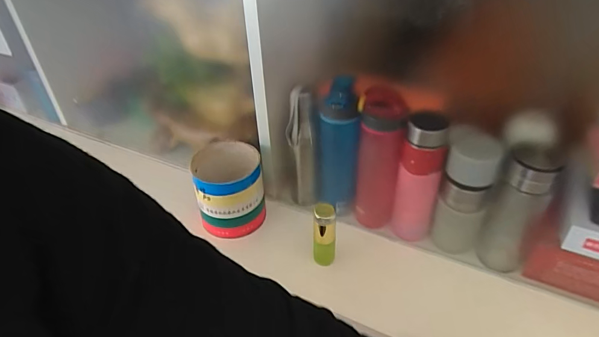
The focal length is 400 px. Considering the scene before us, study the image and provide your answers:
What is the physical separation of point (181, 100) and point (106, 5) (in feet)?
0.63

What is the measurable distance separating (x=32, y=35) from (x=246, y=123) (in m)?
0.49

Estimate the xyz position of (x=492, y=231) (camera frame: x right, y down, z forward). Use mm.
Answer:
(290, 95, 601)

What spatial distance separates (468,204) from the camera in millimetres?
593

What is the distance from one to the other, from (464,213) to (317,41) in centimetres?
38.2

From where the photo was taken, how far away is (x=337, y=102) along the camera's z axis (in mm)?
579

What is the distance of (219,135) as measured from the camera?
76.8 cm

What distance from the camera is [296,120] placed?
63.7cm

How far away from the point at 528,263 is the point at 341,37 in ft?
1.51

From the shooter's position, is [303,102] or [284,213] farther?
[284,213]

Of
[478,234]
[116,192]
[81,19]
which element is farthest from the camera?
[81,19]

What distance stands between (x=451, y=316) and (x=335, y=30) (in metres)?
0.48

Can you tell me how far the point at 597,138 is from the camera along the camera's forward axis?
532 mm

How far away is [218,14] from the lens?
0.58 metres

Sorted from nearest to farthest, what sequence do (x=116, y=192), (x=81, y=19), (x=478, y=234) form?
(x=116, y=192)
(x=478, y=234)
(x=81, y=19)

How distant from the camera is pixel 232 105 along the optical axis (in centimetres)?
72.4

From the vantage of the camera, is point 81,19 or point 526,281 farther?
point 81,19

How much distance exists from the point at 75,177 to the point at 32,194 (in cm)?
6.0

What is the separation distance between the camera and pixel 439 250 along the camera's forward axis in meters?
0.65

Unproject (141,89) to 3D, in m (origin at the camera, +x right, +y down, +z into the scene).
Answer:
(-0.311, -0.156, 0.786)

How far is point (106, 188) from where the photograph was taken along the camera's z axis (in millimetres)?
560

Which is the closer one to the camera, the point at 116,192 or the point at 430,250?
the point at 116,192

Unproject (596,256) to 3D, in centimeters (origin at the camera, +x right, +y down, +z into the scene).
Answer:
(38.6, 11.5, 52.1)
